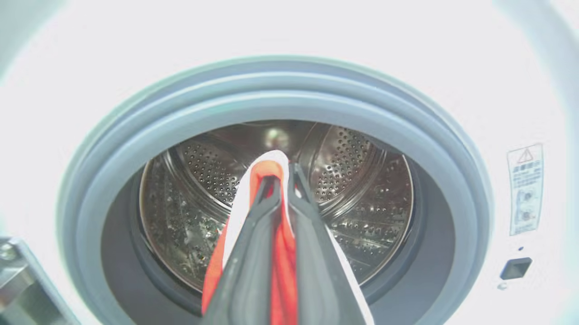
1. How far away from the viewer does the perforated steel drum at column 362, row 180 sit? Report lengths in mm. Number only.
563
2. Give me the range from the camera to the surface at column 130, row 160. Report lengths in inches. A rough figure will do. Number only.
5
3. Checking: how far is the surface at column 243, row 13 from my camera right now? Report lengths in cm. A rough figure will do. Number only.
11
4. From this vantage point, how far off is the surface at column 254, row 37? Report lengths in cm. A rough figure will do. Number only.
11
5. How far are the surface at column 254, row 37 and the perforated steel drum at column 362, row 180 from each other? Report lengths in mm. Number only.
510
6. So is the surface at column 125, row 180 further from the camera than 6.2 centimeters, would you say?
yes
